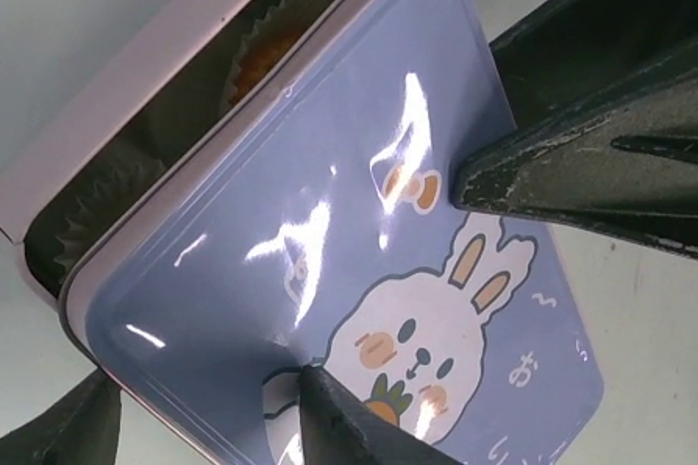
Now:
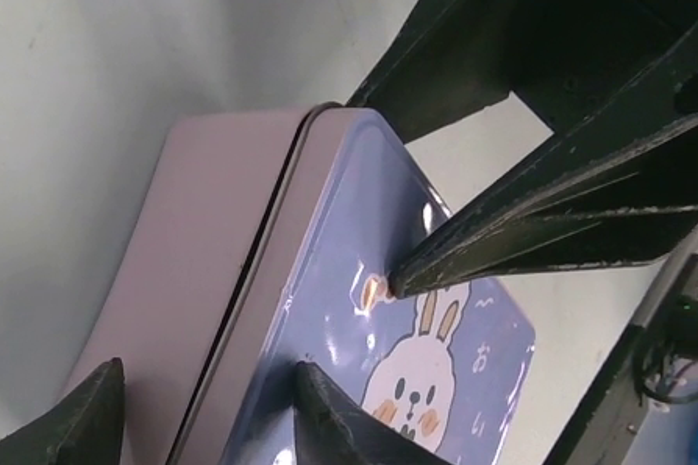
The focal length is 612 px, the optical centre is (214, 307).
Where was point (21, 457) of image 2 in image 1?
on the gripper
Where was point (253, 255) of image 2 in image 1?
moved
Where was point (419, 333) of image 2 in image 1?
moved
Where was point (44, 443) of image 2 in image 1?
on the gripper
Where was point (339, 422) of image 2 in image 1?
on the gripper
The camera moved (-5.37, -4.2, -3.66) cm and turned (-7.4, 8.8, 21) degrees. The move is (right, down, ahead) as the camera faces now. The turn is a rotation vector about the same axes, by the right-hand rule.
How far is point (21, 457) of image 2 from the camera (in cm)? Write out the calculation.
Match in image 1: it moves with the camera, so can't triangulate
Estimated depth ≈ 8.9 cm
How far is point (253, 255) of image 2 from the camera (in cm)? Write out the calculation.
Match in image 1: it moved, so can't triangulate
Estimated depth ≈ 14.1 cm
